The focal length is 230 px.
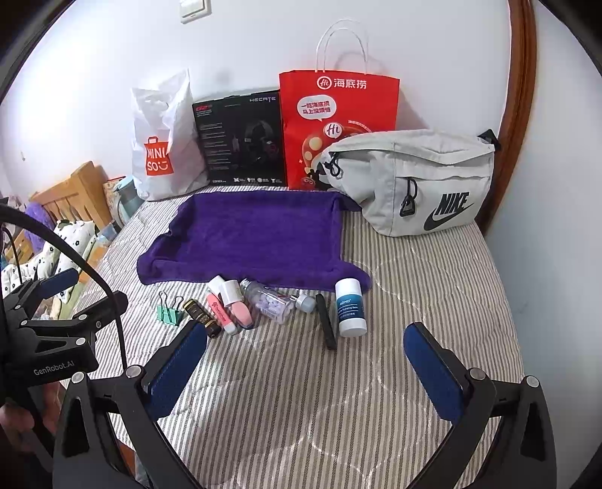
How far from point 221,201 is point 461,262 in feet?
1.69

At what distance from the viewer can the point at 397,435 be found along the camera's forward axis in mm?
199

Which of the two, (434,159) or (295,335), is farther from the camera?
(434,159)

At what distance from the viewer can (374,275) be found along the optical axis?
0.36 meters

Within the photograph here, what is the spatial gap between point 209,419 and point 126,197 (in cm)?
67.5

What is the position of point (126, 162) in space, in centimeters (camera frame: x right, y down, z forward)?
(-70.6, -36.5, 64.9)

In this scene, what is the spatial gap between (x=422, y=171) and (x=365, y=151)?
0.348ft

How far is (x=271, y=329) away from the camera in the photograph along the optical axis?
12.14 inches

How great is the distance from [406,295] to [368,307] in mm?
67

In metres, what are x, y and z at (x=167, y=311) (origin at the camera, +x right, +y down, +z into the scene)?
(-0.216, 0.087, 0.307)

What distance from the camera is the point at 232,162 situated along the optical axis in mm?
512

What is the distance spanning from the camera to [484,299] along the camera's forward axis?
31.5cm

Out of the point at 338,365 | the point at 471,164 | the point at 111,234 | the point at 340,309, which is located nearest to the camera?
the point at 338,365

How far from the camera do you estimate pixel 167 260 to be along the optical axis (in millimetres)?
372

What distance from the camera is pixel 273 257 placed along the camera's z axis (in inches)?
15.42

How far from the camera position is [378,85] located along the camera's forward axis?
0.33 m

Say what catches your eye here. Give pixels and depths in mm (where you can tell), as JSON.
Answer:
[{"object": "clear pill bottle", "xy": [272, 302]}, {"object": "green binder clip", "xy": [168, 311], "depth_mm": 309}, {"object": "purple towel", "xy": [256, 233], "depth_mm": 432}, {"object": "white-blue balm stick", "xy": [349, 307], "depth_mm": 291}, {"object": "black stick", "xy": [325, 320], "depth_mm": 299}, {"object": "dark gold-lettered tube", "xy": [202, 318]}]

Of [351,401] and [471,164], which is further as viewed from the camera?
[471,164]
